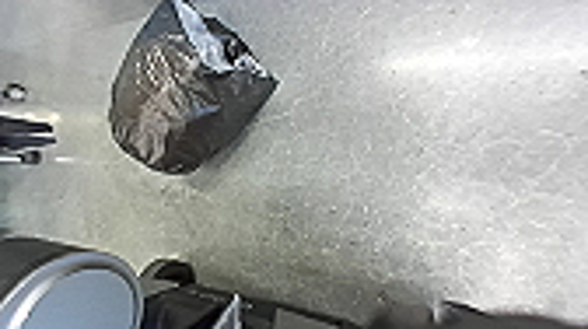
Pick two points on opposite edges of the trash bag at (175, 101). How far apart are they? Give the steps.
Real span ≈ 34.7 cm
Edge pixels: (136, 155), (230, 29)
Span in pixels = √((230 - 136)² + (155 - 29)²) = 157 px
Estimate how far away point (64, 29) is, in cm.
123.0
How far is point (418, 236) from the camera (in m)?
0.527
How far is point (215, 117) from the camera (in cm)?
59.9
